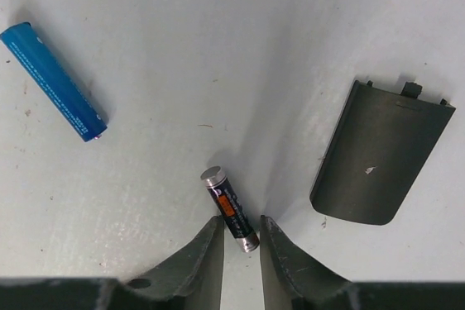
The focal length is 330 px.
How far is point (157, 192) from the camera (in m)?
0.144
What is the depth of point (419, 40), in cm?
11.0
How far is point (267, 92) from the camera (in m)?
0.120
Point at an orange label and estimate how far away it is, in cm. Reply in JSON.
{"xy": [222, 198], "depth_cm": 13.6}
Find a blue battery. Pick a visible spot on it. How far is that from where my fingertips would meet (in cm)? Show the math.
Where the fingertips would meet: at (240, 221), depth ≈ 14.9 cm
Blue battery: at (20, 38), depth ≈ 10.5 cm
Forward = object depth − fingertip depth = 10.5 − 14.9 = -4.4 cm
Right of the fingertips ≈ -7.2 cm
Down from the fingertips ≈ -6.5 cm
Total distance = √(forward² + right² + down²) = √((-4.4)² + (-7.2)² + (-6.5)²) = 10.7 cm
